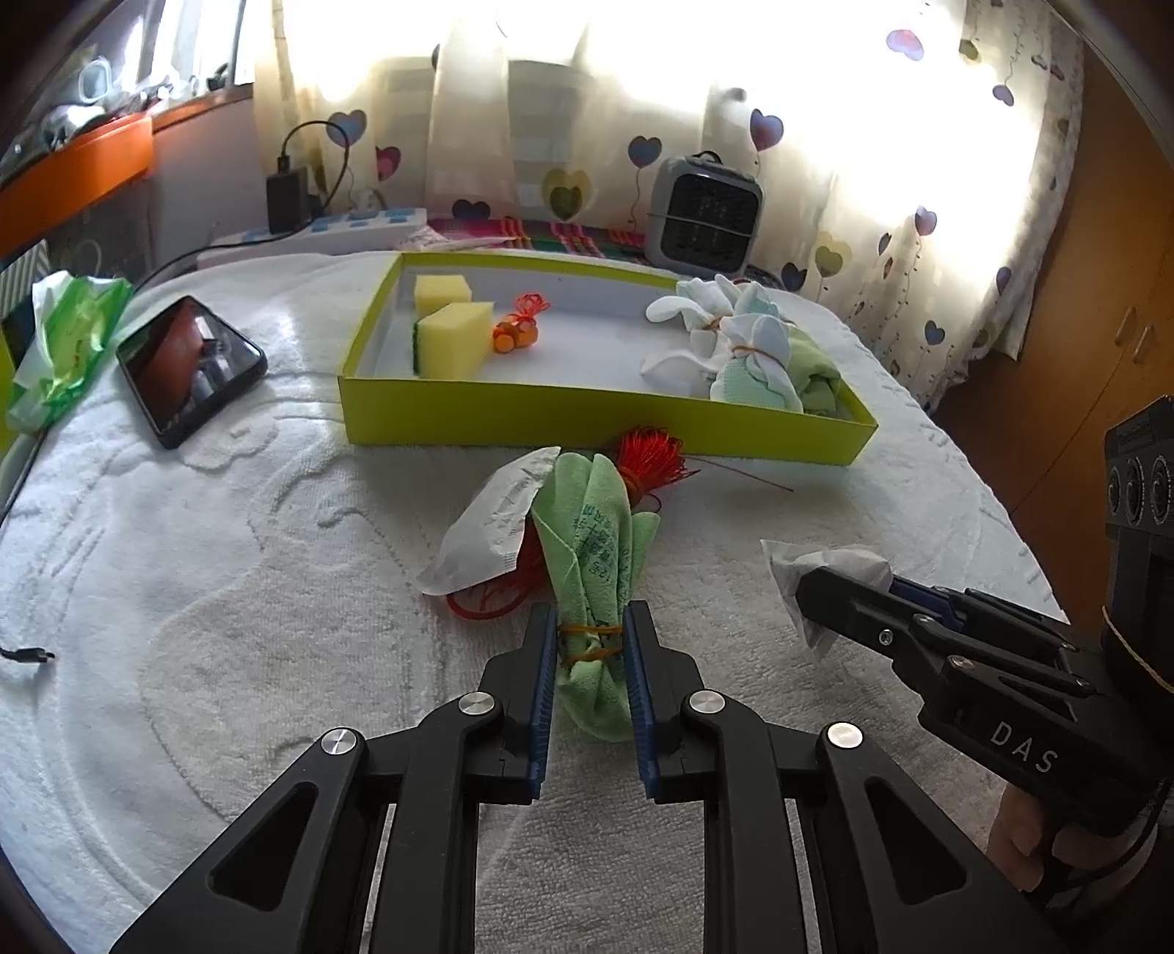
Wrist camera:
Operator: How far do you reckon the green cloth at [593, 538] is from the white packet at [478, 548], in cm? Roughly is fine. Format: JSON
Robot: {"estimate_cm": 3}
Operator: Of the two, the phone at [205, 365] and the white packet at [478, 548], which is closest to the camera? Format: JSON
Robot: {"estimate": "white packet"}
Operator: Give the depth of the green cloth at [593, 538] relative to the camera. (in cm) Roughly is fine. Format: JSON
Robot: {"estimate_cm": 13}
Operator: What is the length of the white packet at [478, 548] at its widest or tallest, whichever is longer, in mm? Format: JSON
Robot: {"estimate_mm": 56}
